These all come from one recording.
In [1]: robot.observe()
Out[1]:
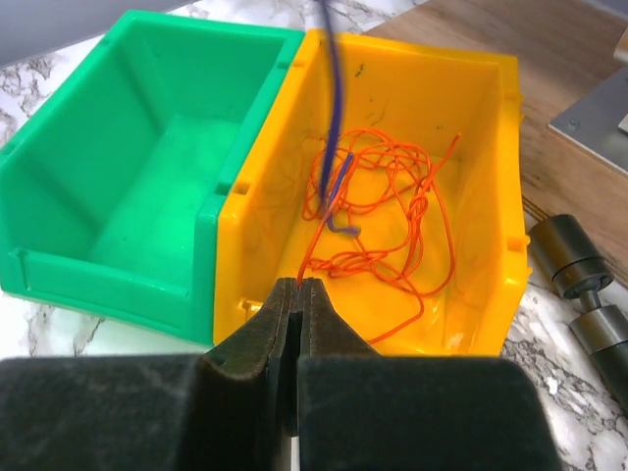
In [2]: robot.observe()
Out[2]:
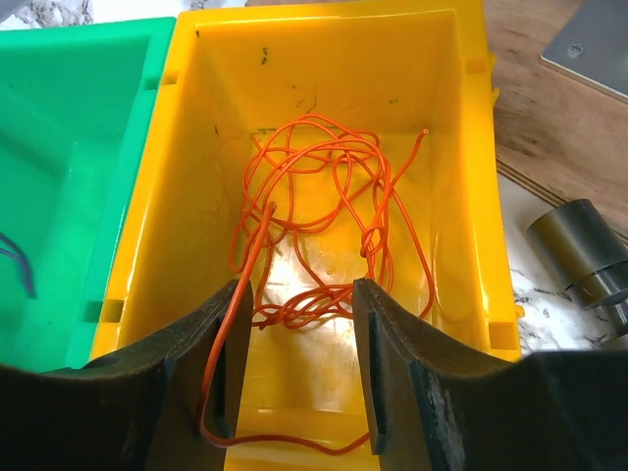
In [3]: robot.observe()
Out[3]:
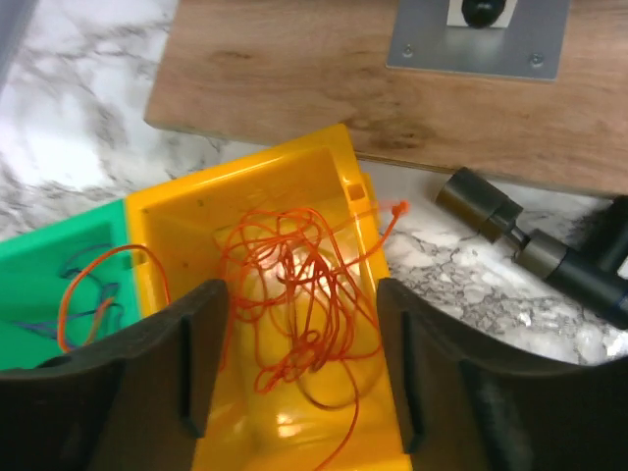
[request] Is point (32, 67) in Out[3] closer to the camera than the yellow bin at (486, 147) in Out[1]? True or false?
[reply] False.
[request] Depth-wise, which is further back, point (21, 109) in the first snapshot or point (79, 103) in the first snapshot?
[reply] Point (21, 109) in the first snapshot.
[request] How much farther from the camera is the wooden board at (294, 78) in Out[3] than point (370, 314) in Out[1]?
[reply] 0.050 metres.
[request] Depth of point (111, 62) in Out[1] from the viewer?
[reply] 0.230 metres.
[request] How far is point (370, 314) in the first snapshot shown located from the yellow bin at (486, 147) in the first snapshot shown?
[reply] 0.106 metres.
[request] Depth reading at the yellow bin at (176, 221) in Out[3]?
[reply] 0.218 metres.
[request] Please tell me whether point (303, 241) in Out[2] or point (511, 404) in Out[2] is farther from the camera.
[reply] Point (303, 241) in Out[2].
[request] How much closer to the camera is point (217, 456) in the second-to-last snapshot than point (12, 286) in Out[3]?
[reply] 0.132 metres.
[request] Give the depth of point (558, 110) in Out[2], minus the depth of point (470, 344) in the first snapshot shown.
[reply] 0.032 metres.
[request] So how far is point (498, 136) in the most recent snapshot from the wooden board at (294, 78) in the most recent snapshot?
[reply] 0.137 metres.
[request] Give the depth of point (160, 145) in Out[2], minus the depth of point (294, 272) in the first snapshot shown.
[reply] -0.090 metres.
